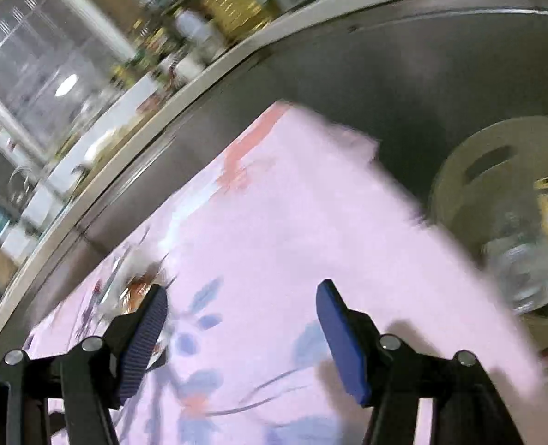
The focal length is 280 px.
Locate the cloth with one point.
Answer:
(275,234)

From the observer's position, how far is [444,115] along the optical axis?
1.453ft

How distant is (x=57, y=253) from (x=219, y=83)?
2.274ft

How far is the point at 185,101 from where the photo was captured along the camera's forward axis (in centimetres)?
70.1

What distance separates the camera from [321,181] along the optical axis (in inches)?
10.70

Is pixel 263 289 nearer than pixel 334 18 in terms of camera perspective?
Yes

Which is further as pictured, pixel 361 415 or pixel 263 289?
pixel 263 289

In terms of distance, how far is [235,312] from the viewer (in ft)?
0.770

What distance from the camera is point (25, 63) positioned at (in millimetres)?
860

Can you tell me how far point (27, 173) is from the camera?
967 mm

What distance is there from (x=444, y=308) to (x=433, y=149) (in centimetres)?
52.4

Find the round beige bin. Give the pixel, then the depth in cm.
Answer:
(470,178), 24.6 cm

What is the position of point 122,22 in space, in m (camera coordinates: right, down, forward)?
(-0.681, -0.948, 0.945)

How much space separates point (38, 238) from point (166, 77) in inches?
35.32

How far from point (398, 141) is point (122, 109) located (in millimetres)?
1079

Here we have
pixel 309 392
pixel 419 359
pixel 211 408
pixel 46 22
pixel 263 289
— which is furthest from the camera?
pixel 46 22

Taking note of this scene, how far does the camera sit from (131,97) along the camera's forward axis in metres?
1.036

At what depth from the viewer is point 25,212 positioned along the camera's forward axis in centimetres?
92.8

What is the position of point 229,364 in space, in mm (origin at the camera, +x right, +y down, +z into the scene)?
(-33, 113, 202)

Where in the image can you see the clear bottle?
[516,262]
